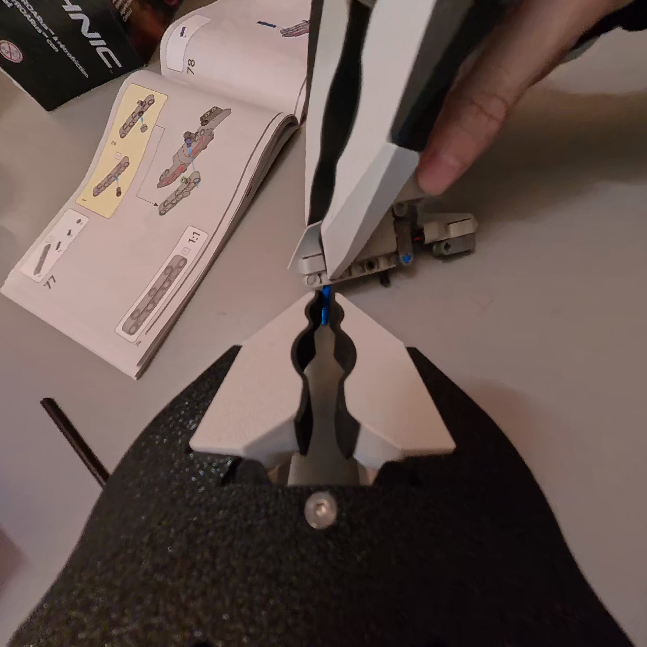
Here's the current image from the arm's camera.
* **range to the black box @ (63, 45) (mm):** 198
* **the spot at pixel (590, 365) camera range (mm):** 131
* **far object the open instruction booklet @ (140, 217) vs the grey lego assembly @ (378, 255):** open instruction booklet
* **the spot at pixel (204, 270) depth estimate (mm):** 168
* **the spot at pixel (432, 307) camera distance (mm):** 148
